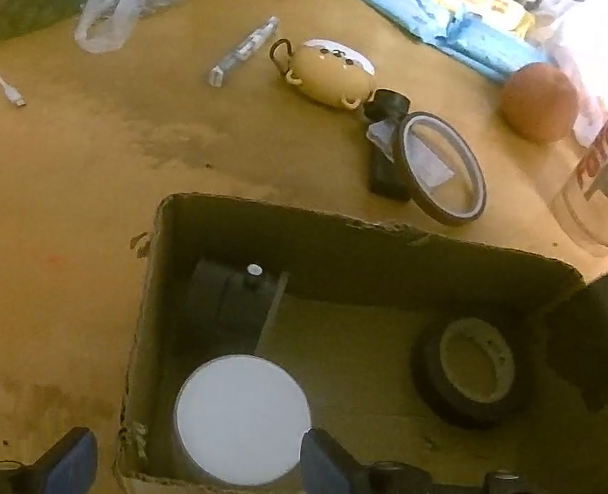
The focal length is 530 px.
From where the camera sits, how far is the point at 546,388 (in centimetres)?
28.3

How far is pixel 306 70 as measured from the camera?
1.337ft

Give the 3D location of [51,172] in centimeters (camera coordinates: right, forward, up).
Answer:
(-16.6, 32.6, 5.4)

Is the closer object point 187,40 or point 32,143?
point 32,143

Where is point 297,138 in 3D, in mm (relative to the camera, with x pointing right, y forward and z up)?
(-3, 399, 82)

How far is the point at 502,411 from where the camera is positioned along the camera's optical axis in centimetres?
28.0

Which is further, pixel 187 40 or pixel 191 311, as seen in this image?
pixel 187 40

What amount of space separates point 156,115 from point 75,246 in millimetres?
132

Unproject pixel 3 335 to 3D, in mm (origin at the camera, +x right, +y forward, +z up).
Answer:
(-163, 252, -45)

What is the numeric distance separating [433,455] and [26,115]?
0.363 meters

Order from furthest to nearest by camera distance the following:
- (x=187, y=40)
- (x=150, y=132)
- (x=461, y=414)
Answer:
(x=187, y=40) → (x=150, y=132) → (x=461, y=414)

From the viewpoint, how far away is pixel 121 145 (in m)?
0.354

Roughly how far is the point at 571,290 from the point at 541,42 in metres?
0.435

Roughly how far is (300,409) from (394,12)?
492 mm

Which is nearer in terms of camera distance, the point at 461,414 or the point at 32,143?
the point at 461,414

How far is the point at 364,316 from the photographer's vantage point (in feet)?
1.021

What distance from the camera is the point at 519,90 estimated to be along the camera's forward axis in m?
0.467

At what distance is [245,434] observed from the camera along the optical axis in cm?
19.0

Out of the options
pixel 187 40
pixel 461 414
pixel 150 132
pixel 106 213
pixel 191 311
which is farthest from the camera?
pixel 187 40

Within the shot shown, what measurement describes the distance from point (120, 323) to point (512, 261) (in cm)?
22.1

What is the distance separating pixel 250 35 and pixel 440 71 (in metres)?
0.203

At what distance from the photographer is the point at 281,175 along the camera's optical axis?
1.220ft

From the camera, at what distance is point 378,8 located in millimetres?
572
